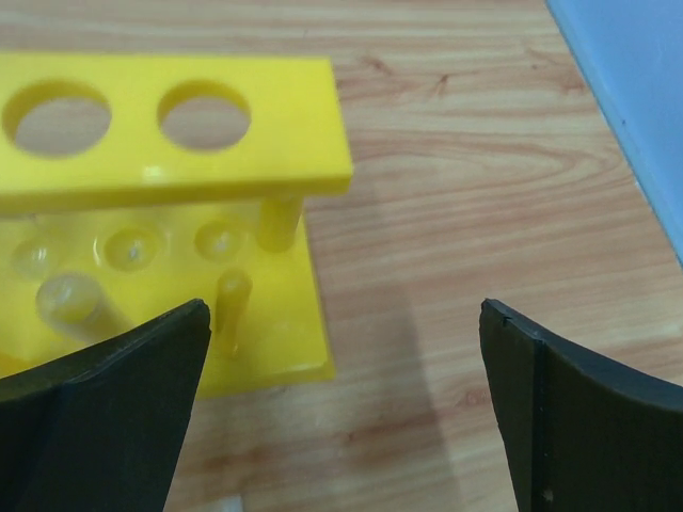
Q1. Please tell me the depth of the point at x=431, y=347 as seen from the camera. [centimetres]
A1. Around 19.7 centimeters.

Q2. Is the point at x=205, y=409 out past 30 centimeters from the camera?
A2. Nope

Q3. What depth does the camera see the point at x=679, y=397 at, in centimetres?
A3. 7.1 centimeters, roughly.

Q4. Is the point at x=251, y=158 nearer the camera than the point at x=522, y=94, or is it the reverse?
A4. The point at x=251, y=158 is closest.

